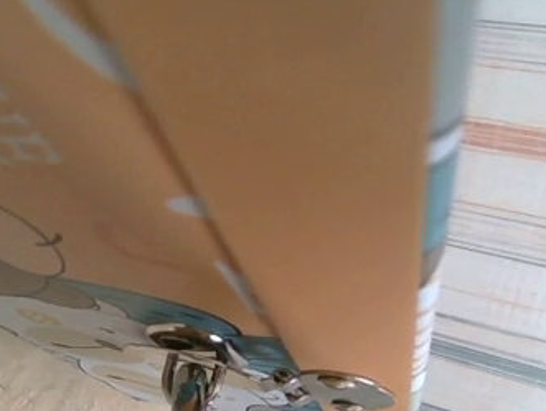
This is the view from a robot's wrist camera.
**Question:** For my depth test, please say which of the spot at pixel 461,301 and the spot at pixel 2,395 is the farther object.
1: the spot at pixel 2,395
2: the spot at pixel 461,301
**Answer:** 2

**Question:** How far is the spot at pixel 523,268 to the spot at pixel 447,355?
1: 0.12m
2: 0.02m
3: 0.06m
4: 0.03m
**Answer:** 1

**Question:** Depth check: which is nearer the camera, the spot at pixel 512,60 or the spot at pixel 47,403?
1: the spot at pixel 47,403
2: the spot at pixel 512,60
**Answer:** 1

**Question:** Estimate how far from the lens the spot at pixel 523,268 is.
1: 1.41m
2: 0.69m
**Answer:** 2

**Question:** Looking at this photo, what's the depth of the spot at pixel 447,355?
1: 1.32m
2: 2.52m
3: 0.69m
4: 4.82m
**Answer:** 3

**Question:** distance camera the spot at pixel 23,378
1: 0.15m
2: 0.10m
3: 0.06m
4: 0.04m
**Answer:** 1

